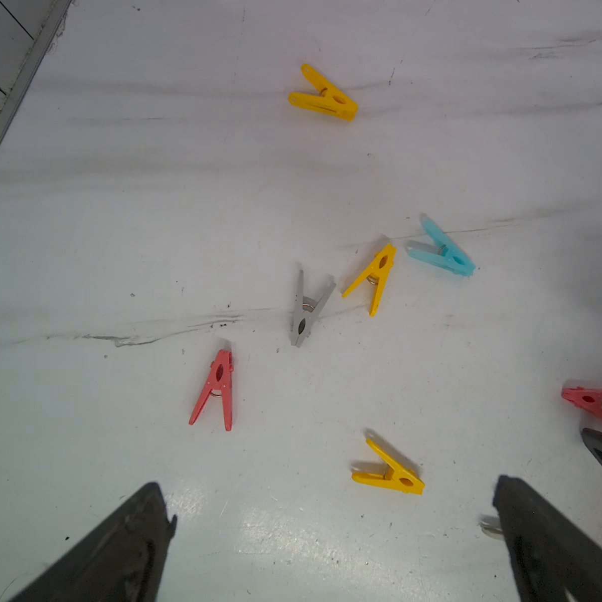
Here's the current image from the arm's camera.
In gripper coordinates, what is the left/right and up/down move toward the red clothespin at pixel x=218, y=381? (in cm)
Left by 7.6 centimetres and down by 7.5 centimetres

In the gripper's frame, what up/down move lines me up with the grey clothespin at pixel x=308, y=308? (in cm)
Down by 3.8 centimetres

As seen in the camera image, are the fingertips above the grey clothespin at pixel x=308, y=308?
No

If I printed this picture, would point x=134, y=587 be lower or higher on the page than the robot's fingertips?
Lower

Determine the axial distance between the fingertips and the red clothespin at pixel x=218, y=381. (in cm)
Around 13.7 centimetres

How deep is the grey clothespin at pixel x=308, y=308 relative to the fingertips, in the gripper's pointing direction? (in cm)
Around 17.5 centimetres

